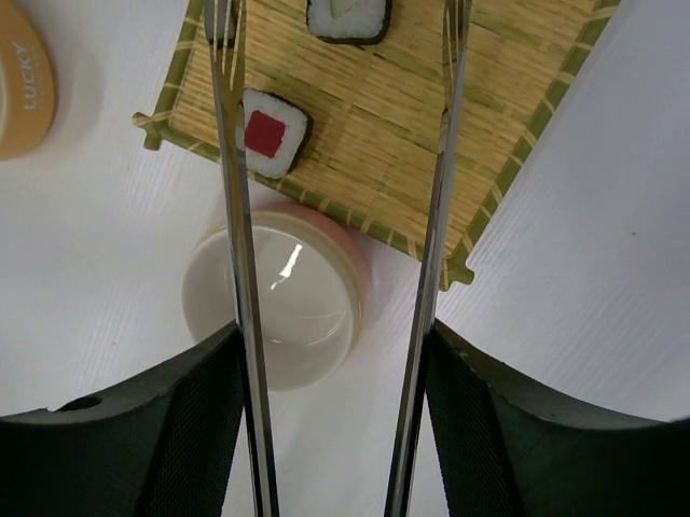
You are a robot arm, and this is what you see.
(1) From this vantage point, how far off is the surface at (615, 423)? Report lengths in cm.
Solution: 4.2 cm.
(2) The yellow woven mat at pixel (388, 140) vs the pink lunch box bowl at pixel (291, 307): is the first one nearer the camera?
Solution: Yep.
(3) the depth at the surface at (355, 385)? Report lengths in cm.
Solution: 31.9 cm.
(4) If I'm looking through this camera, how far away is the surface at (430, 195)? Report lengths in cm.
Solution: 25.1 cm.
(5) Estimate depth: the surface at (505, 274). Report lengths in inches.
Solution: 10.6 in.
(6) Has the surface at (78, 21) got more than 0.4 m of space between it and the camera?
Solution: Nope.
